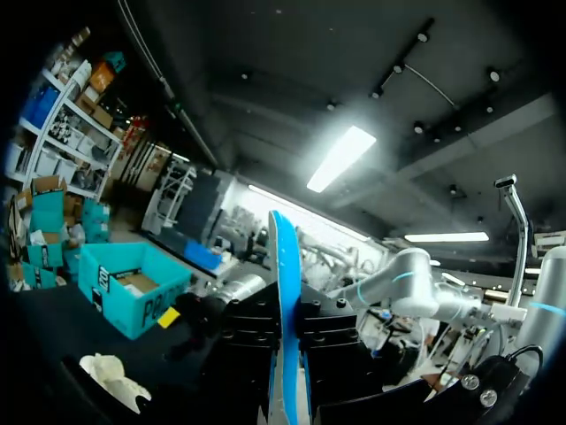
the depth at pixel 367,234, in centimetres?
It's about 477.0 centimetres away.
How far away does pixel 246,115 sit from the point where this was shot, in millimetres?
3019 millimetres, roughly.
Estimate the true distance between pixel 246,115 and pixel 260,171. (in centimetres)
Looks like 198.3 centimetres.
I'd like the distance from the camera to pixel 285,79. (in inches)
Around 77.4 inches.
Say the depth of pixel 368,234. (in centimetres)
I'd estimate 476.5 centimetres.
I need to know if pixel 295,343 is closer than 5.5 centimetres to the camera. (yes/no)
no
